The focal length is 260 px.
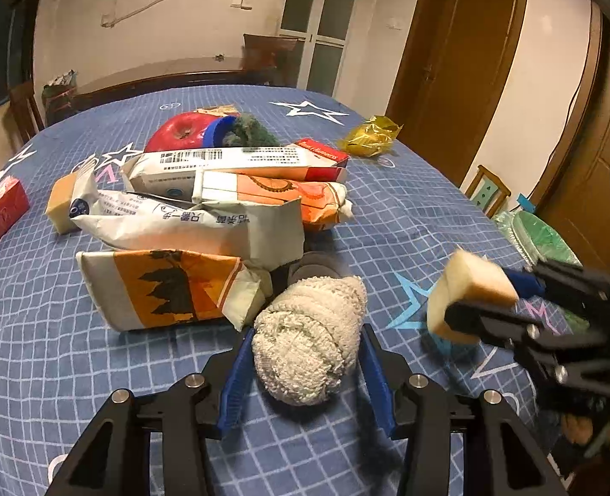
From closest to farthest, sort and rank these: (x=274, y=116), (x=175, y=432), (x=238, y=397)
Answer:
(x=175, y=432), (x=238, y=397), (x=274, y=116)

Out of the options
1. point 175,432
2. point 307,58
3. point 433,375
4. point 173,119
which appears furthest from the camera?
point 307,58

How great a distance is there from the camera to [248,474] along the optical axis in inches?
2.91

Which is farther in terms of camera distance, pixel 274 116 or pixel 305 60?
pixel 305 60

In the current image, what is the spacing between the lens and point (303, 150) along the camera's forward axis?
153 millimetres

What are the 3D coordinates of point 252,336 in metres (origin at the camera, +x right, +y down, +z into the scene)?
(-0.022, 0.037, 0.104)

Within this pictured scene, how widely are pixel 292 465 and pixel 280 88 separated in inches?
25.71

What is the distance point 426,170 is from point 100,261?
38.1 cm

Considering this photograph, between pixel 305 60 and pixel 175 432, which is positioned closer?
pixel 175 432

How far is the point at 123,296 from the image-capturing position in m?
0.089

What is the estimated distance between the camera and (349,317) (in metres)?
0.101

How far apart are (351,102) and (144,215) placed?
2498 millimetres

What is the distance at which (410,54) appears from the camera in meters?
1.388

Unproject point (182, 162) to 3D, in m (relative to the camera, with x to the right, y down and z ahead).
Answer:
(-0.065, -0.046, 0.122)

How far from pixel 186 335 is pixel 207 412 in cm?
6.1

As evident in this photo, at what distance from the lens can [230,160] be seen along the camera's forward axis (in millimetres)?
129

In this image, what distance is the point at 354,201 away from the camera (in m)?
0.229

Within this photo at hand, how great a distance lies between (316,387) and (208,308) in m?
0.058

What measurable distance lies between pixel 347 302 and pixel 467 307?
0.059 meters

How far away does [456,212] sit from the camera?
262 mm

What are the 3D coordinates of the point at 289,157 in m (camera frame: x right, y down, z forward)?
(-0.009, -0.052, 0.142)

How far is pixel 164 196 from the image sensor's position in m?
0.121
